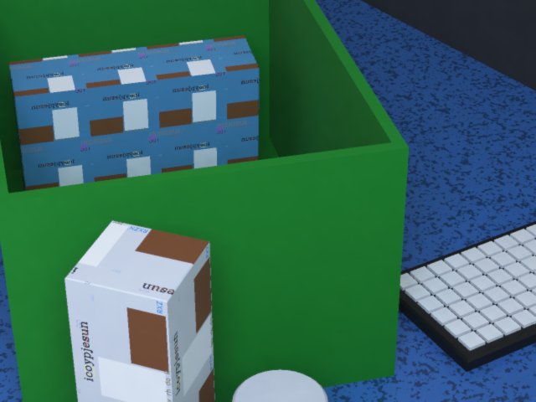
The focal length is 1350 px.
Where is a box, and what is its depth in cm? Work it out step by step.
Location: (136, 111)
Endpoints: (16, 126), (258, 97)
Span in the image = √((258 − 16)² + (126 − 97)²) = 244 px
Actual span ≈ 22.2 cm
Depth = focal length × actual span ÷ span in the image = 1350 × 22.2 ÷ 244 = 122.8 cm
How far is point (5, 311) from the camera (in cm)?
118.3
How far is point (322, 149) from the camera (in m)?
1.205
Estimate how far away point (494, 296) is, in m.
1.171
